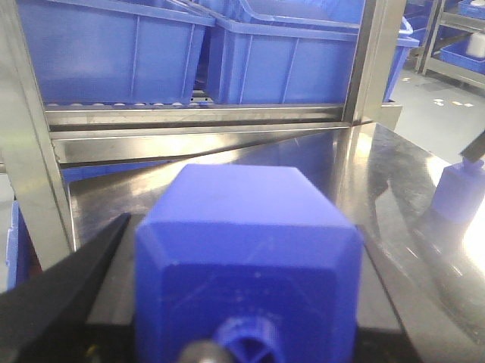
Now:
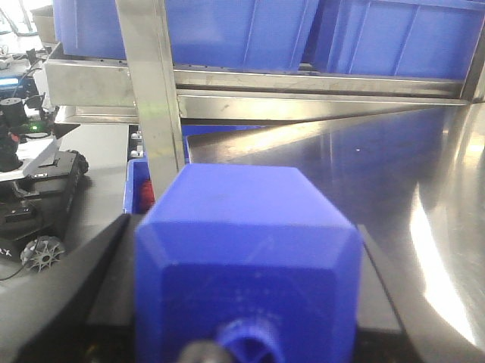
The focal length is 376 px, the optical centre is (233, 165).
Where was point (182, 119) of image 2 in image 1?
[60, 164]
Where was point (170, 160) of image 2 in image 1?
[50, 211]
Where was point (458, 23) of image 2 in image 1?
[335, 52]
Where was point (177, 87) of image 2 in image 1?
[52, 129]
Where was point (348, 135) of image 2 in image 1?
hidden
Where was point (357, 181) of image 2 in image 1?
hidden
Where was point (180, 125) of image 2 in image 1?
[59, 171]
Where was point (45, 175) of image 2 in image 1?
out of view
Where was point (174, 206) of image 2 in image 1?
on the gripper
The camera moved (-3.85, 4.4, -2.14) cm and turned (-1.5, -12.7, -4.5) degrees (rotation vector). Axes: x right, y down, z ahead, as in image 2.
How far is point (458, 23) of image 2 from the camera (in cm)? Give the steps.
In image 1: (335, 52)
Lens distortion: small
With the camera's turn undone = (335, 52) rotated by (1.5, 12.7, 4.5) degrees = (444, 43)
Disparity in y = 43 - 23 = 20 px
Pixels from centre = 43 - 165 = -122 px
Depth = (focal length × move down - pixels from centre × move ahead) / disparity = (376 × 4.4 - (-122) × (-2.14)) / 20 = (1654.4 - 261.08) / 20 = 1393.32 / 20 = 69.7 cm
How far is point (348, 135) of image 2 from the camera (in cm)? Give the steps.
In image 1: hidden, so can't triangulate
Estimated depth ≈ 62.6 cm
